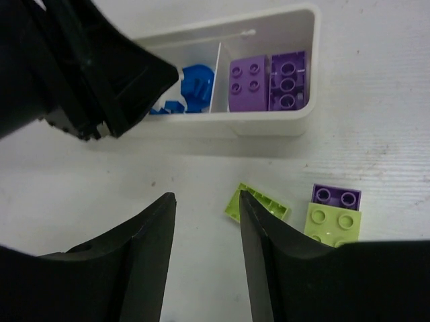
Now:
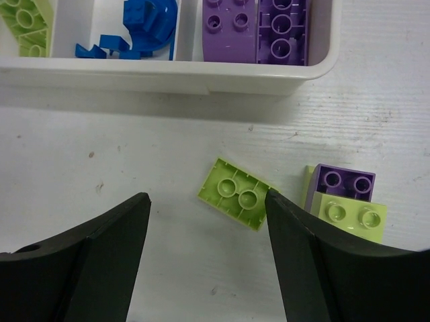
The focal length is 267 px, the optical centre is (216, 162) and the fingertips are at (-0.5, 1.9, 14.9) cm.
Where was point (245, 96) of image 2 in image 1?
[266, 139]
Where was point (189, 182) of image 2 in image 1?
[221, 204]
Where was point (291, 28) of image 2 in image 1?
[294, 87]
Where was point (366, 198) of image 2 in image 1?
[351, 209]
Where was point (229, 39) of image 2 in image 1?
[246, 97]
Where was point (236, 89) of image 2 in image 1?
[255, 132]
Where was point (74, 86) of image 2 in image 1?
[147, 136]
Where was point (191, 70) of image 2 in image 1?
[220, 118]
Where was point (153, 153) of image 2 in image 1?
[196, 182]
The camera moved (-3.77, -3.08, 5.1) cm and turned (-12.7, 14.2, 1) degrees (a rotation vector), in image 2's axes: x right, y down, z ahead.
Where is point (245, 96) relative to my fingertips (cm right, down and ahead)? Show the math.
In image 1: (266, 139)
Lens distortion: small
Corrected for the turn = (266, 139) rotated by (12.7, -14.2, -1) degrees = (199, 77)
Shift in x = 199 - 245 = -46 px
Pixels from centre = 199 - 216 = -17 px
Depth = (focal length * move right - pixels from centre * move ahead) / shift = (267 * (-3.77) - (-17) * 5.1) / (-46) = (-1006.59 - (-86.7)) / (-46) = -919.89 / (-46) = 20.0 cm
Right of the camera = (x - centre x) * depth / focal length = (245 - 216) * 20.0 / 267 = 2.2 cm
Down from the camera = (y - centre y) * depth / focal length = (96 - 162) * 20.0 / 267 = -4.9 cm
Offset = (right, down, depth) - fingertips = (2.2, -4.9, 20.0) - (-0.5, 1.9, 14.9) = (2.7, -6.8, 5.1) cm
Between the fingers? no
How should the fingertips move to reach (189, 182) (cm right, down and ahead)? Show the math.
In image 1: (221, 204)
Lens distortion: small
Corrected for the turn = (221, 204) rotated by (12.7, -14.2, -1) degrees = (154, 145)
Shift in y = 145 - 182 = -37 px
Pixels from centre = 145 - 162 = -17 px
Depth = (focal length * move down - pixels from centre * move ahead) / shift = (267 * (-3.08) - (-17) * 5.1) / (-37) = (-822.36 - (-86.7)) / (-37) = -735.66 / (-37) = 19.9 cm
Right of the camera = (x - centre x) * depth / focal length = (189 - 216) * 19.9 / 267 = -2.0 cm
Down from the camera = (y - centre y) * depth / focal length = (182 - 162) * 19.9 / 267 = 1.5 cm
Offset = (right, down, depth) - fingertips = (-2.0, 1.5, 19.9) - (-0.5, 1.9, 14.9) = (-1.5, -0.4, 5.0) cm
Between the fingers? no
